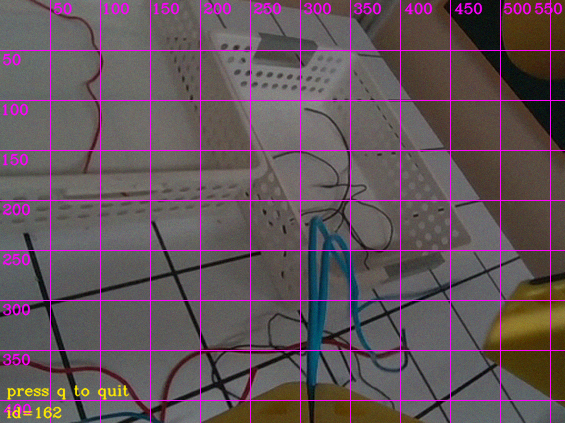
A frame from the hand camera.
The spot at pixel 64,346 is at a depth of 33.3 centimetres.
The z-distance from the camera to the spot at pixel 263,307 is 42.4 centimetres.
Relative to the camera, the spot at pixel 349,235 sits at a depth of 52.3 centimetres.
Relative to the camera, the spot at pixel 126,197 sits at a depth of 37.0 centimetres.
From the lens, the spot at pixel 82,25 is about 52.1 centimetres away.
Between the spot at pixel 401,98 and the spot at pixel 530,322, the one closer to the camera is the spot at pixel 530,322.
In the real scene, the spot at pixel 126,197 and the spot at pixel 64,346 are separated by 11.7 centimetres, point to point.
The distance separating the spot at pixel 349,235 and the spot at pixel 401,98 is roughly 33.7 centimetres.
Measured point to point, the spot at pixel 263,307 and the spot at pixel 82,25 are 35.8 centimetres apart.
